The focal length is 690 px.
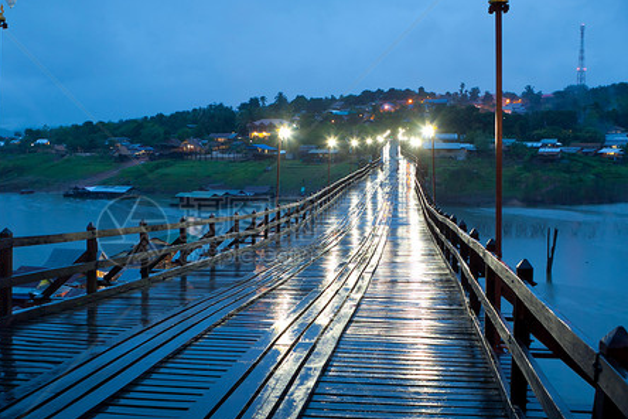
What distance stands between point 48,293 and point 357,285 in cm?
567

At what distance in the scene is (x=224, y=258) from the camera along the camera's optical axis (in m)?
16.9

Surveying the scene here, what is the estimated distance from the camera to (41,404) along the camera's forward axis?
192 inches

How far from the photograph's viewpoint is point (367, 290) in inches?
470

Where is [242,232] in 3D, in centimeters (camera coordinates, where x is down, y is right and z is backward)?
(67, -202, -1917)

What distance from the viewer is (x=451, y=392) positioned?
226 inches

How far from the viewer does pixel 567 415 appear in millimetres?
3125

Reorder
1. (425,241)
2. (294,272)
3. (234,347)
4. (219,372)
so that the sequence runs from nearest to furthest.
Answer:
(219,372) → (234,347) → (294,272) → (425,241)

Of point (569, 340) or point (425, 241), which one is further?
point (425, 241)

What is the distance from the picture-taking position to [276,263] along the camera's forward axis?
53.3 ft

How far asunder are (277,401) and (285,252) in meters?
13.9

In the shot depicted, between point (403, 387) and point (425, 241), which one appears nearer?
point (403, 387)

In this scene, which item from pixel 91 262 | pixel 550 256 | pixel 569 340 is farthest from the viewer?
pixel 550 256

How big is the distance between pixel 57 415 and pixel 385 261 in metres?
12.8

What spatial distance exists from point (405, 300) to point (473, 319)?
7.83ft

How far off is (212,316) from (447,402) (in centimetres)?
426

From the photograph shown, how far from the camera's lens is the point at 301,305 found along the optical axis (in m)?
10.3

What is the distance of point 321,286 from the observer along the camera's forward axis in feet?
40.7

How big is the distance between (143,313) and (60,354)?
2.65 meters

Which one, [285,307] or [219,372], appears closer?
[219,372]

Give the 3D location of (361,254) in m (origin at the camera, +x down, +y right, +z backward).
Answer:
(1.20, 1.20, -18.56)

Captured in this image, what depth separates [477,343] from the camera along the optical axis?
25.3 ft

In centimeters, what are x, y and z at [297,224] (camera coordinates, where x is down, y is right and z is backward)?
(64, -73, -2864)
